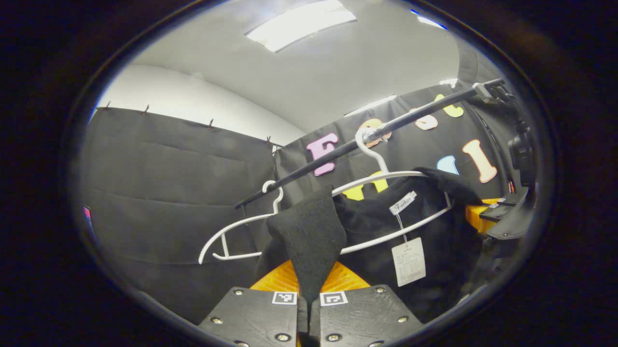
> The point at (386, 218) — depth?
About 19.5 cm
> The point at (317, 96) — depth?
About 236.7 cm
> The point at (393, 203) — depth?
About 20.4 cm
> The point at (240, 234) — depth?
About 84.0 cm
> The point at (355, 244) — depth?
About 18.9 cm
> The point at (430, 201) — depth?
About 19.1 cm
